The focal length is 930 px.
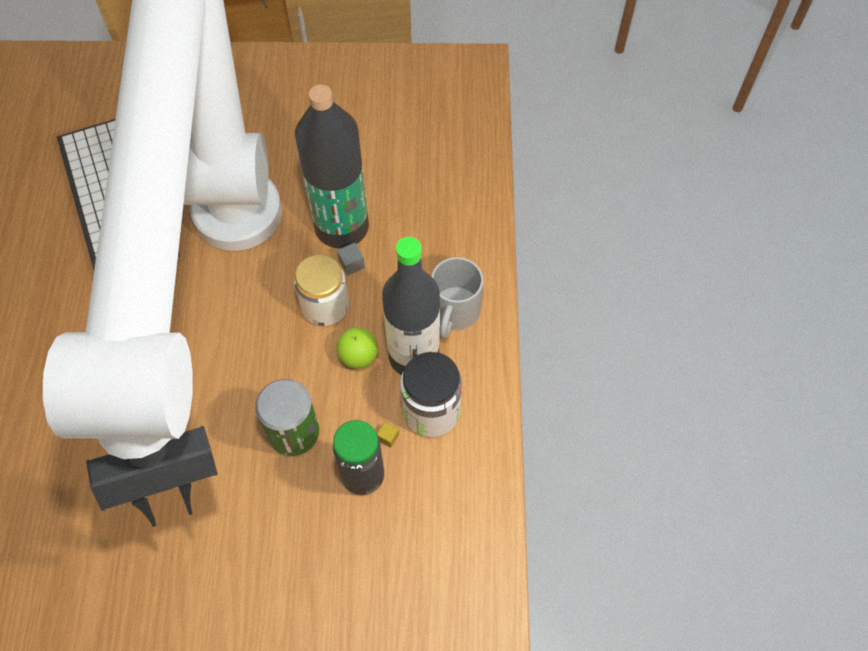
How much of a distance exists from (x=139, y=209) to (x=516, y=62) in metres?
1.90

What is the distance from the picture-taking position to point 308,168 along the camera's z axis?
1298 millimetres

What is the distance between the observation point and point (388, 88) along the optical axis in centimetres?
161.7

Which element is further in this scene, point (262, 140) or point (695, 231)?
point (695, 231)

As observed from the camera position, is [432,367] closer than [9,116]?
Yes

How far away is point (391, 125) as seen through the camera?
1.58 metres

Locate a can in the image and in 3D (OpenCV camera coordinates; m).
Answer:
(287,417), at (-0.193, 0.120, 1.218)

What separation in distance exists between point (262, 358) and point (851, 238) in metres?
1.71

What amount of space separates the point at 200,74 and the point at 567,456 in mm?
1259

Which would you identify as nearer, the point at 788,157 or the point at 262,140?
the point at 262,140

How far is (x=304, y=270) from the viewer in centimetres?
133.4

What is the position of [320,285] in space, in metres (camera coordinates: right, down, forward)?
(-0.162, -0.057, 1.323)

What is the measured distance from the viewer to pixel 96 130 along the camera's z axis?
1558mm

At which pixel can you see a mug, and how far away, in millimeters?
(458, 286), 1427 millimeters

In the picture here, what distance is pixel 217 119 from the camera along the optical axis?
4.216 ft

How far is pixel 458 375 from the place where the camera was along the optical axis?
1.23 metres

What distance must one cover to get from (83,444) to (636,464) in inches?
49.64

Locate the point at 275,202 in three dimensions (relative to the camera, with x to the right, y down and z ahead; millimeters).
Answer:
(-250, -194, 1465)

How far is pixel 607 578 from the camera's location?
6.568 feet
